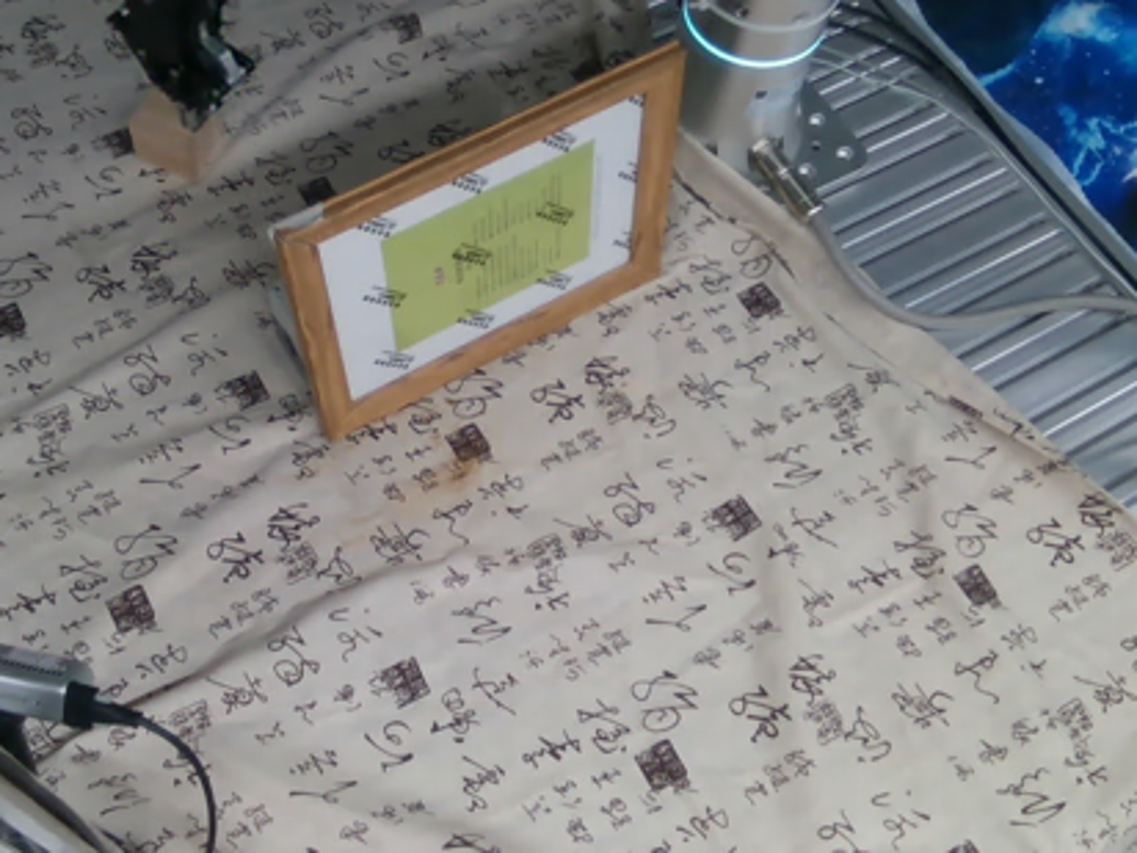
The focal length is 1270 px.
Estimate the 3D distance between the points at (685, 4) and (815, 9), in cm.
11.5
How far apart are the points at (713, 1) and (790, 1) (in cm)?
6.5
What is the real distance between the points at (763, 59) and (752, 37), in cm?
2.9
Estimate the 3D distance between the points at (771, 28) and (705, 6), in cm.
5.9
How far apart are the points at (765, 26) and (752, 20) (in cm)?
1.3
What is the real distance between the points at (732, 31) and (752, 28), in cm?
1.7
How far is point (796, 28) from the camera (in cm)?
104.9
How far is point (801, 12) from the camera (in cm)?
103.2
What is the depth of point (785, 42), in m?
1.061
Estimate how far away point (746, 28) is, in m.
1.050
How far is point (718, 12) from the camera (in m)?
1.055
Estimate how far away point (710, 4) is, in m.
1.057
